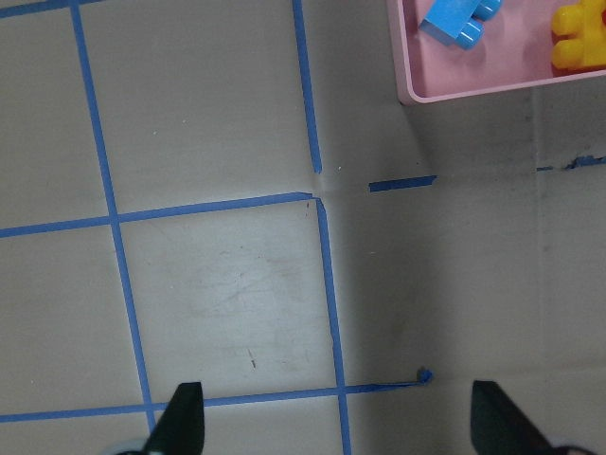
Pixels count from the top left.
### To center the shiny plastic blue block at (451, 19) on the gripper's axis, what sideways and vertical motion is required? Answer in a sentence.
You'd move 0.126 metres to the right and 0.229 metres up.

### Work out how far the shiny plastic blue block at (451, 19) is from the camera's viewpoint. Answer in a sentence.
It's roughly 0.425 metres from the lens.

